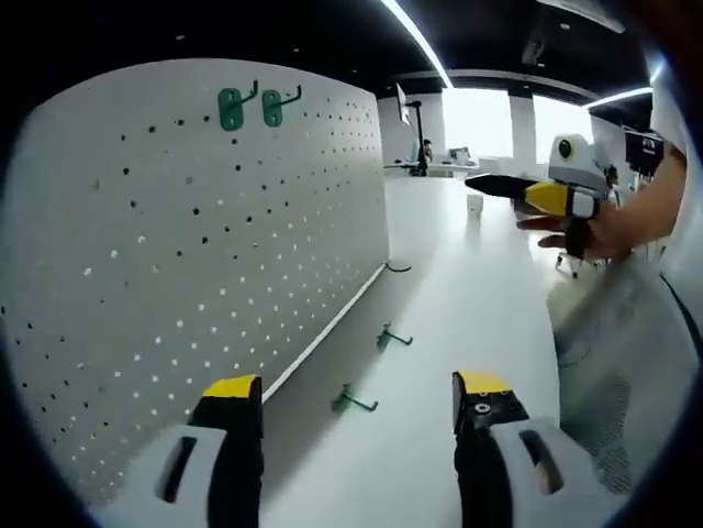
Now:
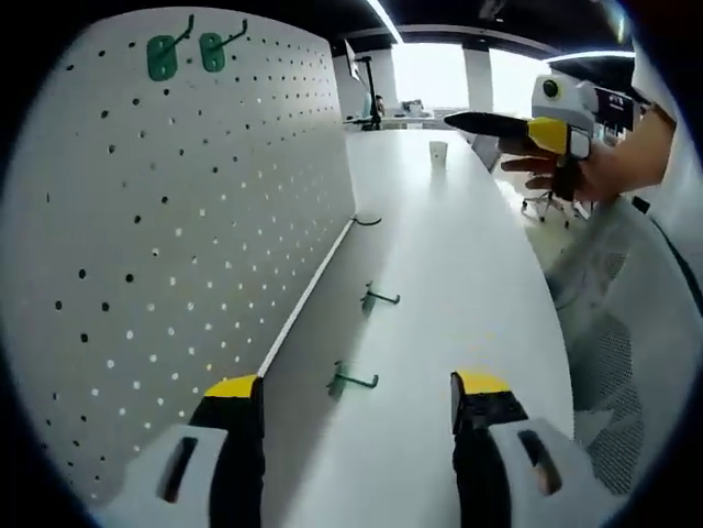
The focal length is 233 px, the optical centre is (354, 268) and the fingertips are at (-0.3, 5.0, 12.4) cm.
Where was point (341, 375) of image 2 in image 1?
[347, 396]
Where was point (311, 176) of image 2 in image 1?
[350, 223]
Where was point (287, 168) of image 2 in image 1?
[329, 215]
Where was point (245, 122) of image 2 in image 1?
[297, 173]
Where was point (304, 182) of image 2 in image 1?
[343, 227]
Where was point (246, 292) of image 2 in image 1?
[265, 325]
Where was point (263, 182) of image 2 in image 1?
[307, 225]
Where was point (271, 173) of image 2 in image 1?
[315, 218]
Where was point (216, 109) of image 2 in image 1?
[274, 160]
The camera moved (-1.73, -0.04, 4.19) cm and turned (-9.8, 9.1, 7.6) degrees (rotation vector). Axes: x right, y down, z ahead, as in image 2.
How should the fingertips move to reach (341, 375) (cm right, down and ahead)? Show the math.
Match in image 1: (347, 396)
Lens distortion: too large to triangulate
Estimated depth ~ 21.7 cm
Right of the camera ~ -1.3 cm
Down from the camera ~ 10.8 cm
Offset = (right, down, depth) - fingertips = (-1.3, 10.8, 21.7) - (-0.3, 5.0, 12.4) = (-1.0, 5.8, 9.3) cm
Is that point where the fingertips would close? no
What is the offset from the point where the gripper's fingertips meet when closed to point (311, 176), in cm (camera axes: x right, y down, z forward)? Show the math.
Match in image 1: (350, 223)
Lens distortion: small
Without the rotation = (350, 223) rotated by (9.8, -9.1, -7.6) degrees = (302, 182)
Parallax in x = 302 - 311 = -9 px, too small to triangulate
Estimated depth ~ 29.5 cm
Right of the camera ~ -5.9 cm
Down from the camera ~ -12.5 cm
Offset = (right, down, depth) - fingertips = (-5.9, -12.5, 29.5) - (-0.3, 5.0, 12.4) = (-5.6, -17.5, 17.1) cm
Is that point where the fingertips would close? no
